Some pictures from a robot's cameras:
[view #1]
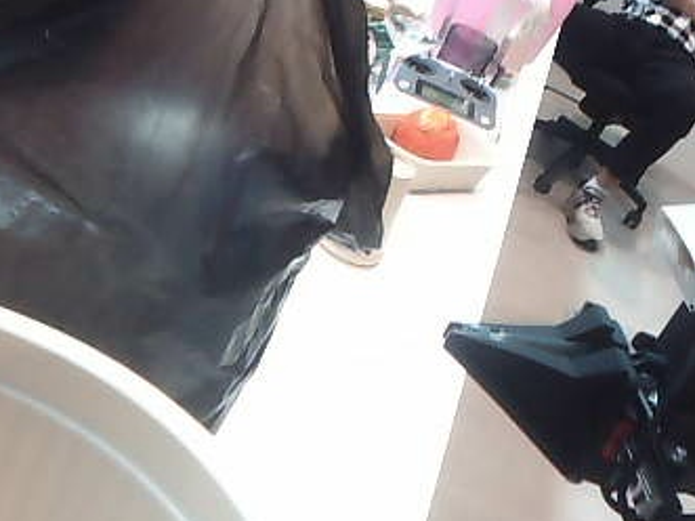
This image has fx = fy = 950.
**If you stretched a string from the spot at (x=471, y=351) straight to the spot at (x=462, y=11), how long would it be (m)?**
1.11

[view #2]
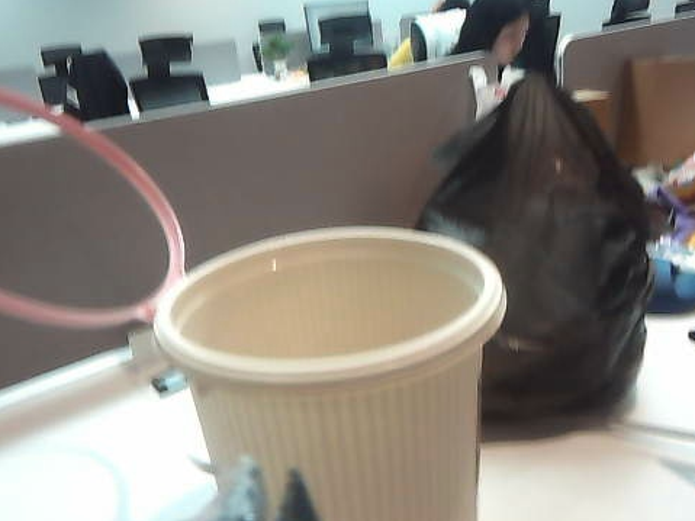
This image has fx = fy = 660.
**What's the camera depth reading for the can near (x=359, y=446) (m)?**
0.40

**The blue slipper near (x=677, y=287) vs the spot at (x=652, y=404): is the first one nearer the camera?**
nope

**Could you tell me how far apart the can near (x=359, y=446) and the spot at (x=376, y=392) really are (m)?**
0.04

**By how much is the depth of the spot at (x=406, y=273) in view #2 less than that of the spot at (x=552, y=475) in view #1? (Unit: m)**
1.54

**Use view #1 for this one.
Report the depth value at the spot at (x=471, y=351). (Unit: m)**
0.43

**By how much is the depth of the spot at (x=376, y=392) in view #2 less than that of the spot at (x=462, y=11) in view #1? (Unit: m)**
1.07

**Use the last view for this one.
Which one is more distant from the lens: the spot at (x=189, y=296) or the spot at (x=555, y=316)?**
spot at (x=555, y=316)

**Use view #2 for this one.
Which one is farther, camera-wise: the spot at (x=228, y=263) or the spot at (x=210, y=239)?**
spot at (x=210, y=239)

